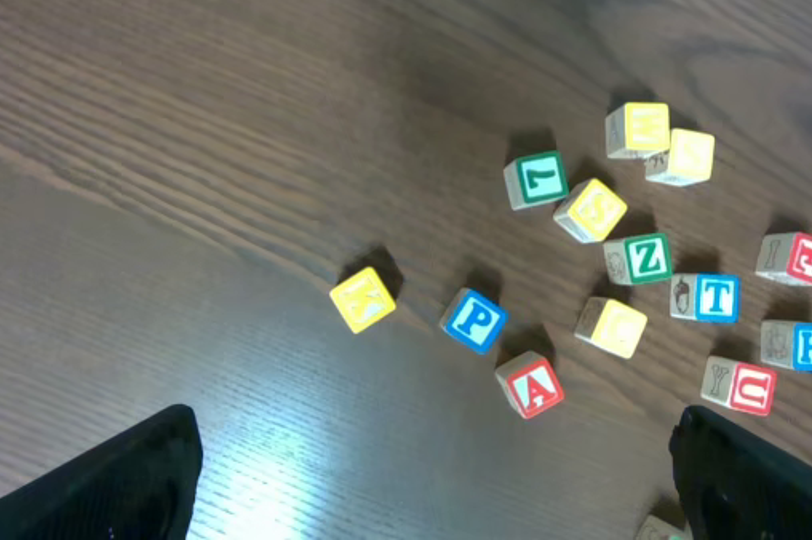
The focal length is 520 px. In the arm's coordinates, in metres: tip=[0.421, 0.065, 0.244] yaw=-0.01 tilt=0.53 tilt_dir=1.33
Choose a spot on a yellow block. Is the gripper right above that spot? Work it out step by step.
Yellow block: at (362, 299)
Where the gripper would land: (380, 327)
Gap right in the image: about -0.012 m
Gap up in the image: about 0.020 m
Image right, in the arm's axes = (cos(yaw), sin(yaw)) = (cos(-0.01), sin(-0.01)) = (1.000, -0.010)
Image up, in the arm's axes = (-sin(yaw), cos(yaw)) = (0.010, 1.000)
Move = gap right * image right + gap up * image up = -0.012 * (1.000, -0.010) + 0.020 * (0.010, 1.000) = (-0.012, 0.020) m
Target = tip + move = (0.421, 0.065) + (-0.012, 0.020) = (0.409, 0.085) m
Distance to move = sqrt((-0.012)^2 + 0.020^2) = 0.023 m
Lined up (within 0.02 m)? 0.023 >= 0.02, so no
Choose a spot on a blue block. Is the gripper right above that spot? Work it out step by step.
Blue block: at (477, 321)
Where the gripper would land: (380, 327)
Gap right in the image: about 0.059 m
Gap up in the image: about 0.007 m
Image right, in the arm's axes = (cos(yaw), sin(yaw)) = (cos(-0.01), sin(-0.01)) = (1.000, -0.010)
Image up, in the arm's axes = (-sin(yaw), cos(yaw)) = (0.010, 1.000)
Move = gap right * image right + gap up * image up = 0.059 * (1.000, -0.010) + 0.007 * (0.010, 1.000) = (0.059, 0.006) m
Target = tip + move = (0.421, 0.065) + (0.059, 0.006) = (0.480, 0.071) m
Distance to move = sqrt(0.059^2 + 0.006^2) = 0.059 m
Lined up (within 0.02 m)? 0.059 >= 0.02, so no
